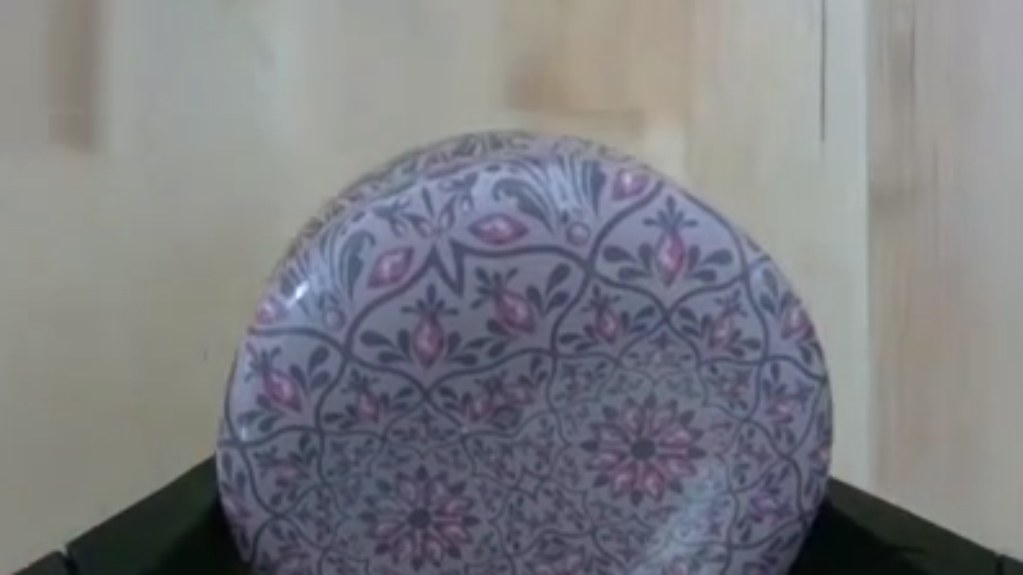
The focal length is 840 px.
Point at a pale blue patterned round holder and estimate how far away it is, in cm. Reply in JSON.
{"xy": [526, 429], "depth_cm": 8.1}
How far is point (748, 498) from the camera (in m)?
0.082
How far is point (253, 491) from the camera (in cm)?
8.2
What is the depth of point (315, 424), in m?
0.081
